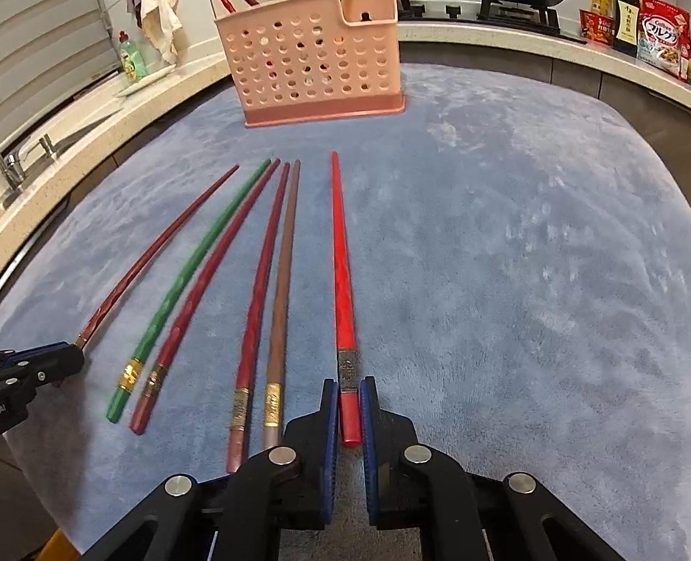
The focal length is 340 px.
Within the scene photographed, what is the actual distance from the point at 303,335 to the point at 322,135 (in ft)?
0.723

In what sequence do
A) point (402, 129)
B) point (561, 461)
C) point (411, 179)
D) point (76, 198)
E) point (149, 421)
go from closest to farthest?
1. point (561, 461)
2. point (149, 421)
3. point (411, 179)
4. point (402, 129)
5. point (76, 198)

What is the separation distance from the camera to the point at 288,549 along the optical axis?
0.096m

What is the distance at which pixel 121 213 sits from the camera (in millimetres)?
283

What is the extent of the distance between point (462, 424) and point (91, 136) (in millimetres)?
619

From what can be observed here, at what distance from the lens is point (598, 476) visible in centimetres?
9.1

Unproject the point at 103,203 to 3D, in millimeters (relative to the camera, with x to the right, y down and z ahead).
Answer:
(-285, -98, 316)

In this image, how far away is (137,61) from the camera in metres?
0.757

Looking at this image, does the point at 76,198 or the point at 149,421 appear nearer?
the point at 149,421

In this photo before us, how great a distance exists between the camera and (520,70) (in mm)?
552

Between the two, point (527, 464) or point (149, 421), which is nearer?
point (527, 464)

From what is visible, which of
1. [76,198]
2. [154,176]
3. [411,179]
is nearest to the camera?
[411,179]

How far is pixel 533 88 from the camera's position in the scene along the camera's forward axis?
1.235 feet

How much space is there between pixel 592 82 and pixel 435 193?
0.665m

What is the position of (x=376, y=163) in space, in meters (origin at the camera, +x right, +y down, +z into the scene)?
(0.024, -0.092, 0.254)

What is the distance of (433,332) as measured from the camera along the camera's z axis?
15.1 cm

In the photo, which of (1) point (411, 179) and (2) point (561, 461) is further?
(1) point (411, 179)

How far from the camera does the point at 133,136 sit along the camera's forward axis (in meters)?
0.450

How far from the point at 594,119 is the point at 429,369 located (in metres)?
0.406

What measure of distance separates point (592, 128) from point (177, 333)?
44.6 cm

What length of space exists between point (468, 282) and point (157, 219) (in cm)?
24.9

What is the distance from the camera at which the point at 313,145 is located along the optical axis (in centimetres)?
29.3

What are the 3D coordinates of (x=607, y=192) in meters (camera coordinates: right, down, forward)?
(0.209, -0.076, 0.204)
